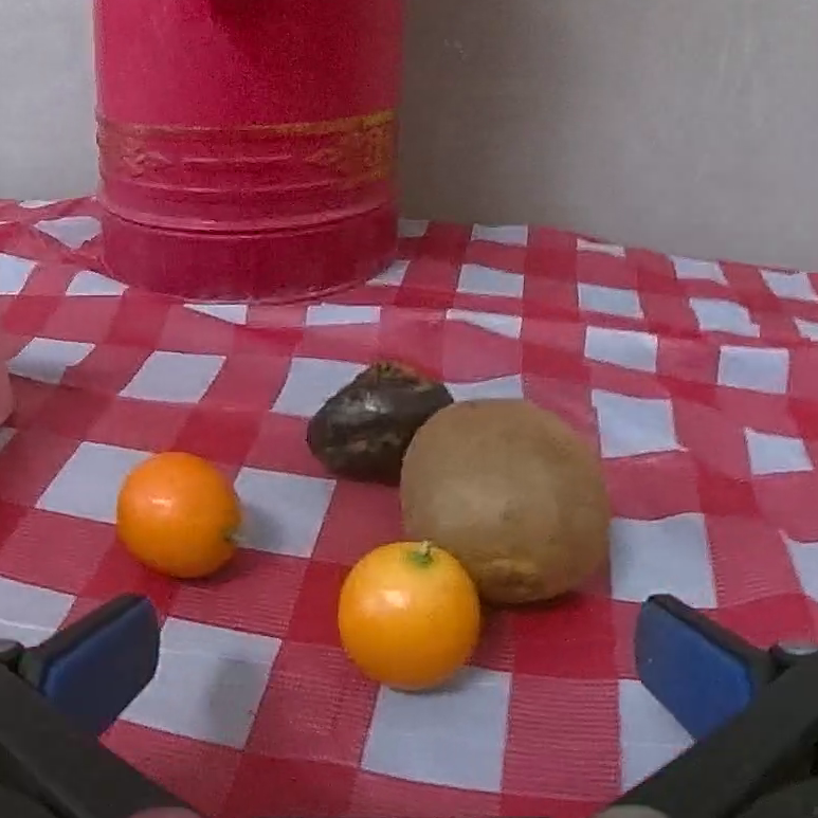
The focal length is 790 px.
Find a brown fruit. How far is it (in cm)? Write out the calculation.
Position in the image: (501, 484)
Edges: (422, 428), (597, 569)
Span in the image = sqrt((597 - 422)^2 + (569 - 428)^2) = 225 px
Real span: about 5.7 cm
Depth = focal length * real span / span in the image = 790 * 5.7 / 225 = 20.0 cm
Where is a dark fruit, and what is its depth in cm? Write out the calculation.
Position in the image: (359, 436)
Edges: (337, 473), (411, 369)
Span in the image = sqrt((411 - 337)^2 + (473 - 369)^2) = 128 px
Real span: about 3.7 cm
Depth = focal length * real span / span in the image = 790 * 3.7 / 128 = 22.8 cm
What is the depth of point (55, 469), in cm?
23.3
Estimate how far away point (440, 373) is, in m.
0.29
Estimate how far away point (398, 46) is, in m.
0.33
